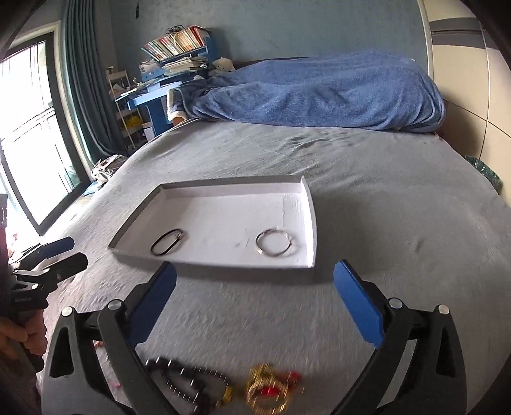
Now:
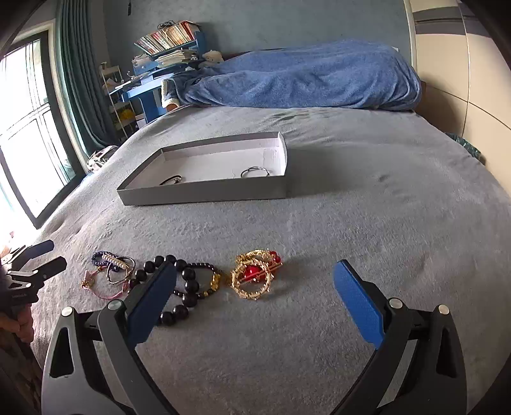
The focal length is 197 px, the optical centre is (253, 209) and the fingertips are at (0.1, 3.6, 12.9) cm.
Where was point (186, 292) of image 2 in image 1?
[197, 403]
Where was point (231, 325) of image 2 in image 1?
out of view
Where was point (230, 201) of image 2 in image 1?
[243, 283]
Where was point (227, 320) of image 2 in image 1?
out of view
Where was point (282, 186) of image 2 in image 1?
[309, 271]
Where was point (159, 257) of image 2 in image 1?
[163, 359]
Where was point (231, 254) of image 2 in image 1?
[245, 363]
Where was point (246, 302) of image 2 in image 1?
out of view
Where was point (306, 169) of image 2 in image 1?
[335, 233]
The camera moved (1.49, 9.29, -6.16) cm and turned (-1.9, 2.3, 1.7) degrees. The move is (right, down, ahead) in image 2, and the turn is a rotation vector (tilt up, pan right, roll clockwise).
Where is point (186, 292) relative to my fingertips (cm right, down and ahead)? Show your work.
Same point in image 1: (197, 403)
Lens distortion: too large to triangulate
Depth ≈ 17.0 cm
Right of the camera ≈ -6.5 cm
Down from the camera ≈ 8.0 cm
Offset = (right, down, depth) - fingertips = (-6.5, 8.0, 17.0) - (0.1, 3.6, 12.9) = (-6.6, 4.4, 4.1) cm
Between the fingers? no
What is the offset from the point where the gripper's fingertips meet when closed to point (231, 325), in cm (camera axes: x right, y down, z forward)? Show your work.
Same point in image 1: out of view, so can't triangulate
Depth ≈ 14.8 cm
Right of the camera ≈ -1.9 cm
Down from the camera ≈ 10.0 cm
Offset = (right, down, depth) - fingertips = (-1.9, 10.0, 14.8) - (0.1, 3.6, 12.9) = (-2.0, 6.4, 1.9) cm
Between the fingers? no
